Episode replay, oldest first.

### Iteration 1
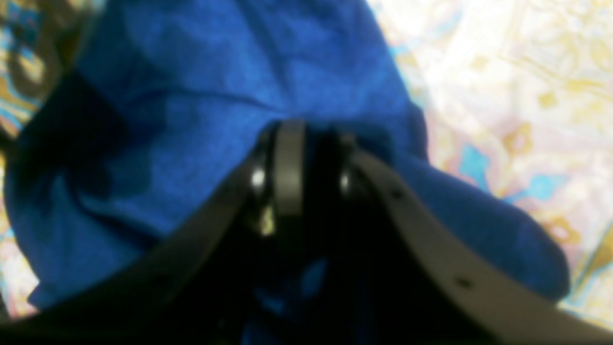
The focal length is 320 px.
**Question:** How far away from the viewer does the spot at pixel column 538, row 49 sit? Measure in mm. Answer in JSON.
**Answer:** {"result_mm": 136}

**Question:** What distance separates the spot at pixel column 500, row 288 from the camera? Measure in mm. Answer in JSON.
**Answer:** {"result_mm": 55}

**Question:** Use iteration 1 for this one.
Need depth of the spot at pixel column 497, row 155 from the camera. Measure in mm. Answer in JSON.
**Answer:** {"result_mm": 143}


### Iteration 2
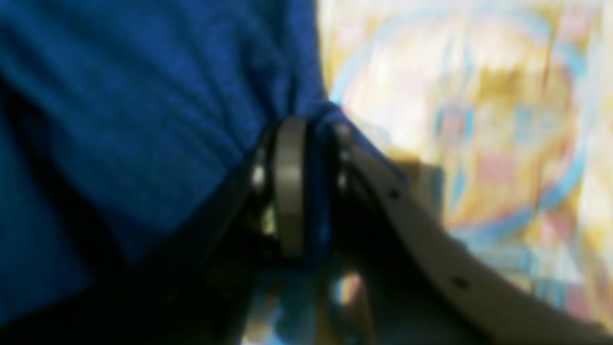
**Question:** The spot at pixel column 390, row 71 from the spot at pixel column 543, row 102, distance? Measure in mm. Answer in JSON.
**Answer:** {"result_mm": 47}


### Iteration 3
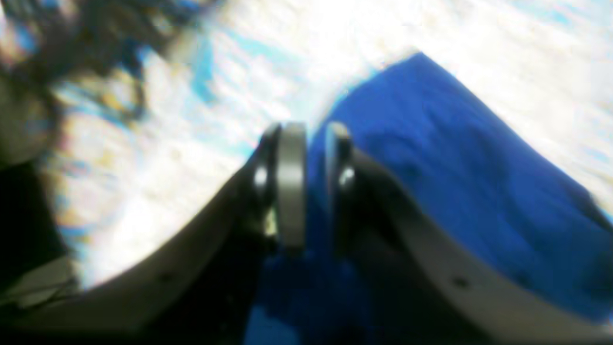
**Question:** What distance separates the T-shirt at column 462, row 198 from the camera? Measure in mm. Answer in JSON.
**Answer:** {"result_mm": 212}

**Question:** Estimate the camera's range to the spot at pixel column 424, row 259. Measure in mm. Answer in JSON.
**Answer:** {"result_mm": 61}

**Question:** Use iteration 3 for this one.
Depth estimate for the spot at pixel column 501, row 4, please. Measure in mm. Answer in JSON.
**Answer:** {"result_mm": 232}

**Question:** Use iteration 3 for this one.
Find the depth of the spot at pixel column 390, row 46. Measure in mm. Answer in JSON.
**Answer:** {"result_mm": 230}

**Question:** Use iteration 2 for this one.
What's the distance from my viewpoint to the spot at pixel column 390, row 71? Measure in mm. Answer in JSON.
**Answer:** {"result_mm": 103}

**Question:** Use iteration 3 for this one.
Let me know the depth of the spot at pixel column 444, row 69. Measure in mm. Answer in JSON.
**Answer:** {"result_mm": 229}

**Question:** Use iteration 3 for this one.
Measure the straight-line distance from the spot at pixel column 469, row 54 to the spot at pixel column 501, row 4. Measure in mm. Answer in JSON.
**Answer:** {"result_mm": 48}

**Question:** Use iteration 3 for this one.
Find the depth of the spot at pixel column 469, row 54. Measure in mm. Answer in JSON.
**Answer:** {"result_mm": 229}

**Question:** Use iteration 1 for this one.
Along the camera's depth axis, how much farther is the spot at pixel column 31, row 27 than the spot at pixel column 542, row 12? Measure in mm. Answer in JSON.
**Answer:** {"result_mm": 43}

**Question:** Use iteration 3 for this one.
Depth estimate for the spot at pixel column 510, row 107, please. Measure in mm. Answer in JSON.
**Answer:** {"result_mm": 224}

